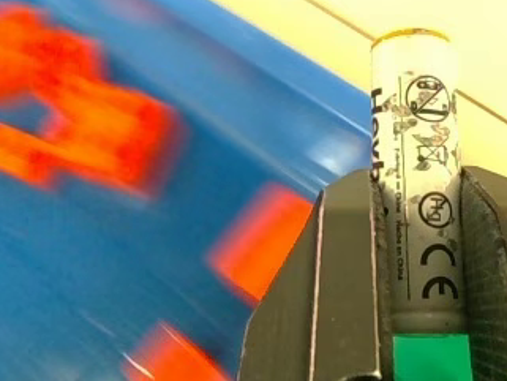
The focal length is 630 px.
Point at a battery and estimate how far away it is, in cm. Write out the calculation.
Position in the image: (414, 65)
Edge pixels: (412, 29), (420, 334)
Size in pixels = √((420 − 412)² + (334 − 29)²) = 305 px
Actual size ≈ 4.8 cm
Distance from the camera = focal length × actual size ÷ size in pixels = 630 × 4.8 ÷ 305 = 9.9 cm
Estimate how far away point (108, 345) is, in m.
0.19
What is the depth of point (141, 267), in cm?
20.3
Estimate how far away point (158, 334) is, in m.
0.19
